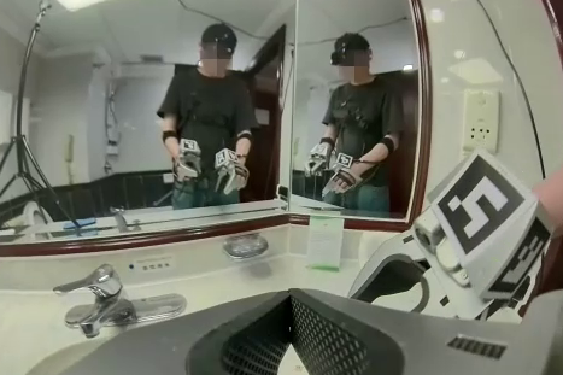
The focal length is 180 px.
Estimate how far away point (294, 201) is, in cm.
52.2
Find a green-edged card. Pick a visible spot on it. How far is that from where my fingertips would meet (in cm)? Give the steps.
Where the fingertips would meet: pixel (298, 282), depth ~ 11.0 cm
Green-edged card: pixel (323, 241), depth ~ 47.5 cm
Forward = object depth - fingertip depth = 47.5 - 11.0 = 36.5 cm
Right of the fingertips ~ 9.4 cm
Down from the fingertips ~ 6.1 cm
Total distance = sqrt(forward**2 + right**2 + down**2) = sqrt(36.5**2 + 9.4**2 + 6.1**2) = 38.2 cm
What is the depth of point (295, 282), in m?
0.422
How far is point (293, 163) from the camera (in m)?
0.512
